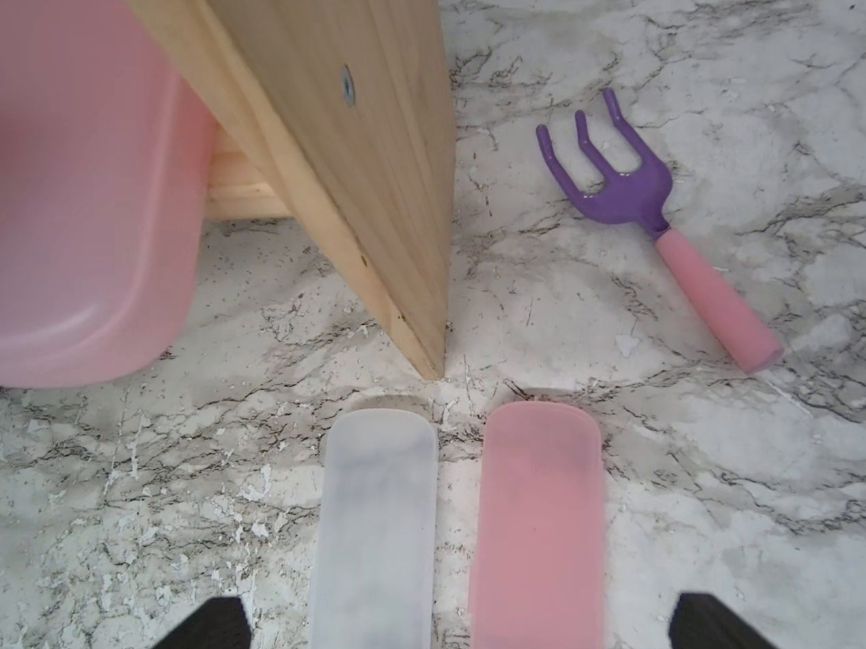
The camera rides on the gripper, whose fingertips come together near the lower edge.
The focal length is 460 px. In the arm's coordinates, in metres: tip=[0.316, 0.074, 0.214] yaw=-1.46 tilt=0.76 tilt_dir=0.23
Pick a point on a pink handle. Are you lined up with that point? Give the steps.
Pink handle: pixel (745, 336)
Going straight down, the gripper lands at: (484, 553)
Error right in the image ≈ 0.165 m
Error up in the image ≈ 0.121 m
Image right, in the arm's axes = (cos(yaw), sin(yaw)) = (cos(-1.46), sin(-1.46)) = (0.111, -0.994)
Image up, in the arm's axes = (-sin(yaw), cos(yaw)) = (0.994, 0.111)
Move = error right × image right + error up × image up = 0.165 × (0.111, -0.994) + 0.121 × (0.994, 0.111) = (0.139, -0.151) m
Target = tip + move = (0.316, 0.074) + (0.139, -0.151) = (0.455, -0.077) m
Distance to move = √(0.139² + (-0.151)²) = 0.205 m
Lined up (within 0.02 m)? 0.205 ≥ 0.02, so no
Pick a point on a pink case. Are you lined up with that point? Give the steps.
Pink case: pixel (535, 574)
Going straight down, the gripper lands at: (484, 553)
Error right in the image ≈ 0.030 m
Error up in the image ≈ -0.010 m
Image right, in the arm's axes = (cos(yaw), sin(yaw)) = (cos(-1.46), sin(-1.46)) = (0.111, -0.994)
Image up, in the arm's axes = (-sin(yaw), cos(yaw)) = (0.994, 0.111)
Move = error right × image right + error up × image up = 0.030 × (0.111, -0.994) + (-0.010) × (0.994, 0.111) = (-0.007, -0.031) m
Target = tip + move = (0.316, 0.074) + (-0.007, -0.031) = (0.309, 0.043) m
Distance to move = √((-0.007)² + (-0.031)²) = 0.032 m
Lined up (within 0.02 m)? 0.032 ≥ 0.02, so no
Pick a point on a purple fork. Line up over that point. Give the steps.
Purple fork: pixel (631, 199)
Going straight down, the gripper lands at: (484, 553)
Error right in the image ≈ 0.111 m
Error up in the image ≈ 0.225 m
Image right, in the arm's axes = (cos(yaw), sin(yaw)) = (cos(-1.46), sin(-1.46)) = (0.111, -0.994)
Image up, in the arm's axes = (-sin(yaw), cos(yaw)) = (0.994, 0.111)
Move = error right × image right + error up × image up = 0.111 × (0.111, -0.994) + 0.225 × (0.994, 0.111) = (0.236, -0.085) m
Target = tip + move = (0.316, 0.074) + (0.236, -0.085) = (0.552, -0.011) m
Distance to move = √(0.236² + (-0.085)²) = 0.251 m
Lined up before moving (within 0.02 m)? 0.251 ≥ 0.02, so no
